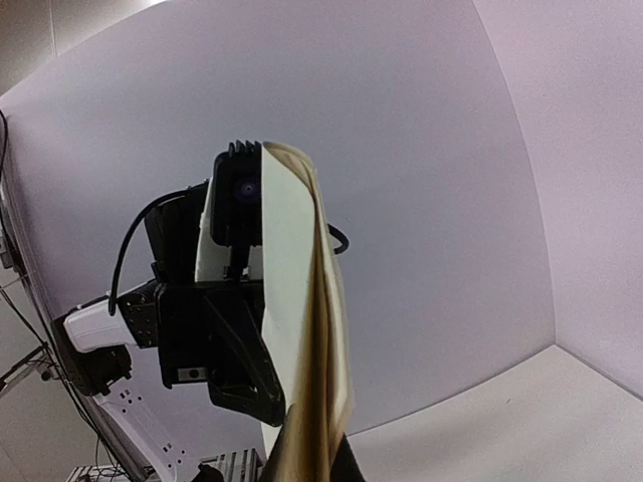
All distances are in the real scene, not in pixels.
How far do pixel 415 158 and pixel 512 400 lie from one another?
1.708 ft

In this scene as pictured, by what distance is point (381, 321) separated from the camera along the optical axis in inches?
24.81

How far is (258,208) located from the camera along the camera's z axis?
0.18m

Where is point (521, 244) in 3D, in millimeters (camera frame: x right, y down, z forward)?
(432, 6, 633)

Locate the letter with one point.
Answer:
(302, 302)

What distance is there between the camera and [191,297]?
0.18m

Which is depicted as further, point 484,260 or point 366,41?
point 484,260

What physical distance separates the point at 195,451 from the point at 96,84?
2.645 feet

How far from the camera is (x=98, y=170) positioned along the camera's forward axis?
55.5 centimetres

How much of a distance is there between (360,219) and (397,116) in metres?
0.20

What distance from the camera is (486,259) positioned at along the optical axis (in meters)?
0.63

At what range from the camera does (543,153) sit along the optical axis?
56.4cm

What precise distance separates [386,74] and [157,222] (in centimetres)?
49.5

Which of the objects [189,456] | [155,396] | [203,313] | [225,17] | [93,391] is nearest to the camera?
[203,313]

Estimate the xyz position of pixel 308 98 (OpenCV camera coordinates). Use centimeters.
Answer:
(-1.0, -24.8, 56.5)

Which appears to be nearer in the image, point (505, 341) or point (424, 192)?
point (424, 192)

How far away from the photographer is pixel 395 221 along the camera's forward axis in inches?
23.84

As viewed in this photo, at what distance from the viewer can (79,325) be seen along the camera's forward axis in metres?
0.36
